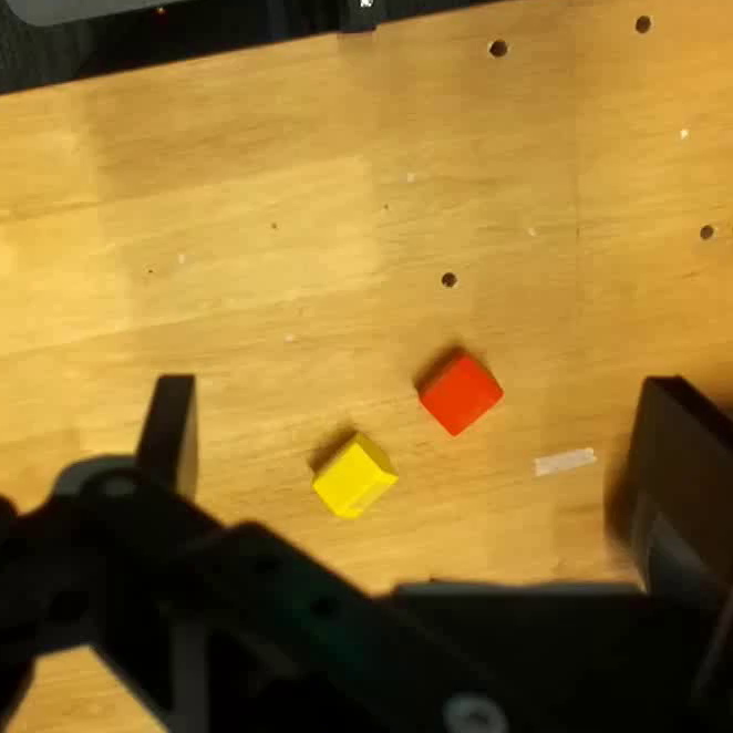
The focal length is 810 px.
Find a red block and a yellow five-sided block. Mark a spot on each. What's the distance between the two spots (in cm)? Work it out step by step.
Red block: pixel (458, 393), depth ≈ 49.1 cm
Yellow five-sided block: pixel (355, 476), depth ≈ 49.9 cm
Difference in the image plane ≈ 8.0 cm
Depth difference = 49.9 − 49.1 = 0.8 cm
Total distance = √(difference in the image plane² + depth difference²) = √(8.0² + 0.8²) = 8.0 cm
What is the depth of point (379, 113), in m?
0.455
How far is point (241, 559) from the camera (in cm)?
9.1
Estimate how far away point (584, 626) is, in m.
0.090
